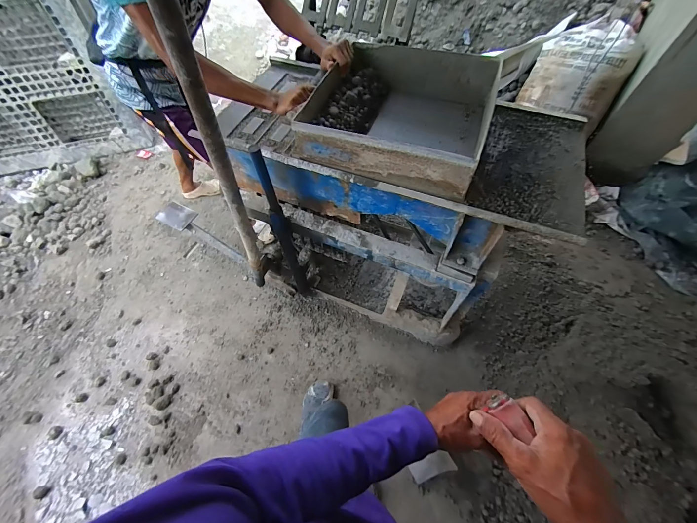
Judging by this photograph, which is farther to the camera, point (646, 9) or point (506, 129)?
point (646, 9)

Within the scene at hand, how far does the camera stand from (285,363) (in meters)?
1.40

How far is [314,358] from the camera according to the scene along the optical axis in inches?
55.28

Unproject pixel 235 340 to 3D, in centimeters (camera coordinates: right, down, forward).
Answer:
(-55.2, 38.8, 146.4)

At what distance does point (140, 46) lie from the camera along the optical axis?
93.1cm

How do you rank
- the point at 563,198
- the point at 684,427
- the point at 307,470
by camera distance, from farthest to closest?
1. the point at 684,427
2. the point at 563,198
3. the point at 307,470

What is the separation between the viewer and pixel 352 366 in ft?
4.53

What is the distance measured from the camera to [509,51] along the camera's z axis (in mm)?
2012

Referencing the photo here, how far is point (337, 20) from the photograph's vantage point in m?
1.09

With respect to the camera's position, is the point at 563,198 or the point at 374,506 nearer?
the point at 374,506

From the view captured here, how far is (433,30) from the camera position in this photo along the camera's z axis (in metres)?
2.31

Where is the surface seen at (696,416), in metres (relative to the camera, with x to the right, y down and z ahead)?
(1.177, 0.525, 1.010)

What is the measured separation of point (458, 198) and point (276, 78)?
0.85 m

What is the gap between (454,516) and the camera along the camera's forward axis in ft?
3.68

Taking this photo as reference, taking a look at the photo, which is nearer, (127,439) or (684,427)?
(684,427)

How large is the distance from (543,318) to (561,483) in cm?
136.5

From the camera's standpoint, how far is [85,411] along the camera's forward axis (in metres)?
1.33

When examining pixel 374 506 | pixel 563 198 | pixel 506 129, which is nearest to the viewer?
pixel 374 506

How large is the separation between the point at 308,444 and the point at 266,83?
3.911 ft

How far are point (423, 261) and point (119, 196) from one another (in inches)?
84.59

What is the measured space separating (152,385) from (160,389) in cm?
4.9

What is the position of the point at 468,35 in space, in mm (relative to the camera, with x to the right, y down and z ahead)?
(884, -1665, 2200)

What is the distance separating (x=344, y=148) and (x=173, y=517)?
2.354 feet
